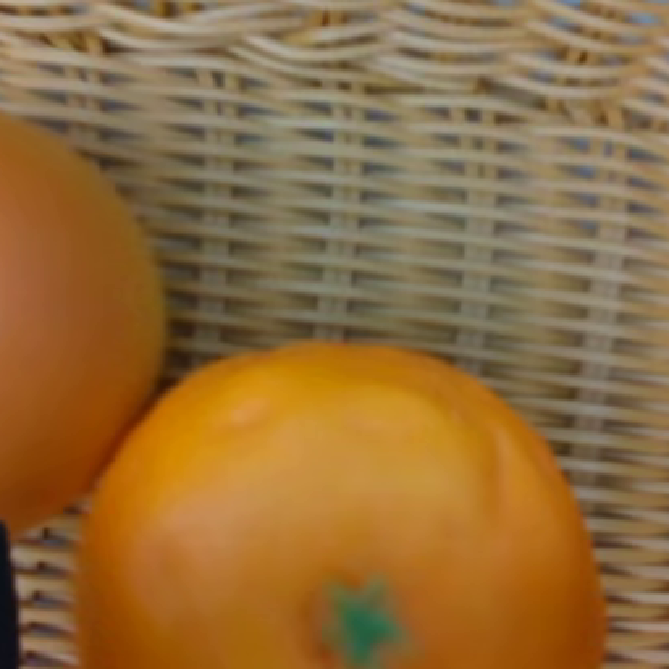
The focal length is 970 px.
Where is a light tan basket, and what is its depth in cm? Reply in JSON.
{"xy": [524, 149], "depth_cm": 19.2}
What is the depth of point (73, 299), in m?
0.137
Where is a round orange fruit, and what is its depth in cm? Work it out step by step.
Position in the image: (327, 517)
Edge pixels: (88, 519), (580, 519)
Size in pixels = 580 - 88 = 492 px
Real size ≈ 7.2 cm
Distance from the camera = focal length × real size / size in pixels = 970 × 7.2 / 492 = 14.2 cm
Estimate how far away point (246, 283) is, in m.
0.185
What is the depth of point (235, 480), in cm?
13.3
